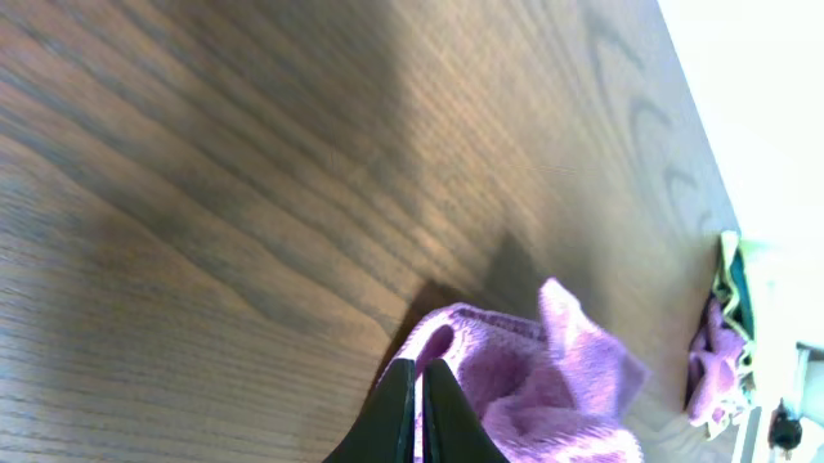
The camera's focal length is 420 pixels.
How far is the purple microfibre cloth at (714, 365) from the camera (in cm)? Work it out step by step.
Actual size ≈ 13.7 cm
Edge pixels: (706, 423), (722, 314)
Size in the image = √((722 - 706)² + (423 - 314)²) = 110 px
Distance = focal length · actual size / size in the image = 420 · 13.7 / 110 = 52.3 cm
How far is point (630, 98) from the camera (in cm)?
33.3
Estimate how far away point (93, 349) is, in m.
0.12
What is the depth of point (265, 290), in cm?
15.0
